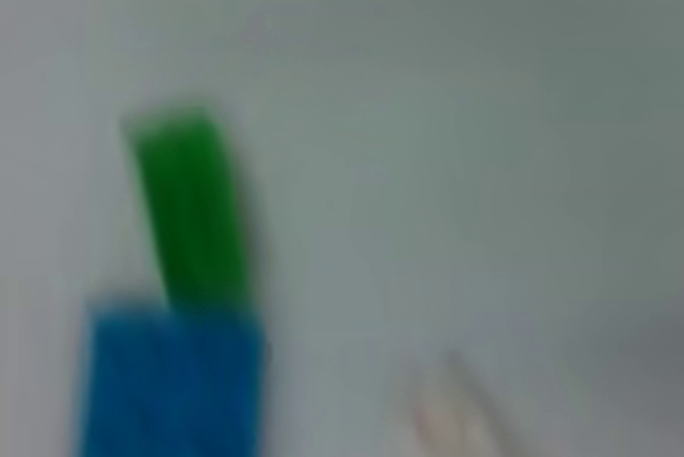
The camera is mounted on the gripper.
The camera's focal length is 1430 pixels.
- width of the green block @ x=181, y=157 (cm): 1.5
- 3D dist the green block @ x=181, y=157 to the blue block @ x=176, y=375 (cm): 3.9
